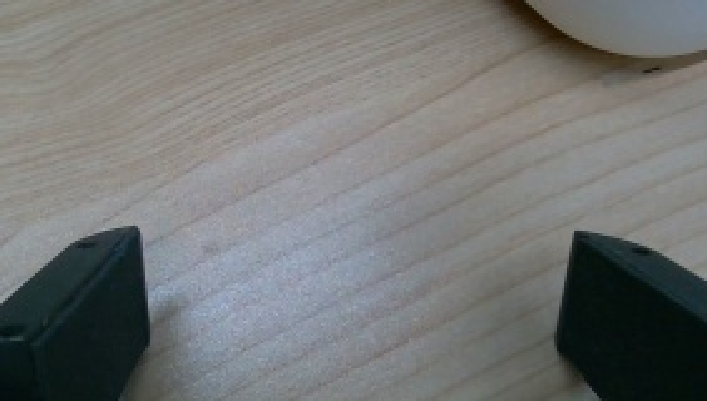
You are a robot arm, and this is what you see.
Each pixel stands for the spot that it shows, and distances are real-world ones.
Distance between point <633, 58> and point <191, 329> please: 5.0in.
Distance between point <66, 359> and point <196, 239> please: 2.0in.
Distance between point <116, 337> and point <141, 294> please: 0.4in.
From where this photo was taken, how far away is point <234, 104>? 5.1in.
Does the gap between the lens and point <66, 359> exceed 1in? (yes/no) Yes.
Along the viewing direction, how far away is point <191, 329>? 4.0in.
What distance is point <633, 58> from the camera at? 5.8in.
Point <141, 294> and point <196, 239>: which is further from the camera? Point <196, 239>.
